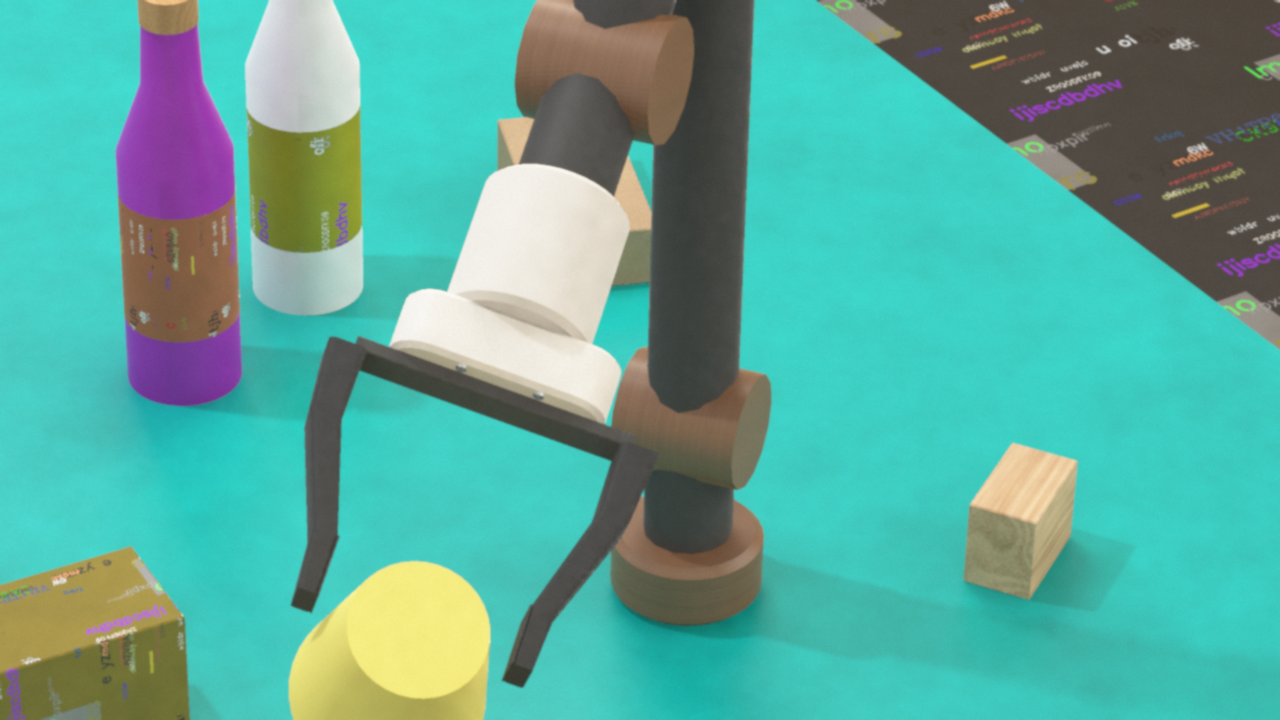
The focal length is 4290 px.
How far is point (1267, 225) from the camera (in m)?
3.728
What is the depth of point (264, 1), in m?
2.592
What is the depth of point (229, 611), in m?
2.093
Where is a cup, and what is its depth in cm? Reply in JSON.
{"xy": [397, 651], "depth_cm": 169.6}
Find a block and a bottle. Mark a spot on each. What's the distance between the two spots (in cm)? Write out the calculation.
Block: at (1020, 521), depth ≈ 209.1 cm
Bottle: at (177, 221), depth ≈ 217.3 cm
Offset across the image ≈ 44.5 cm
Depth offset = 217.3 − 209.1 = 8.2 cm
Total distance = √(offset across the image² + depth offset²) = √(44.5² + 8.2²) = 45.2 cm
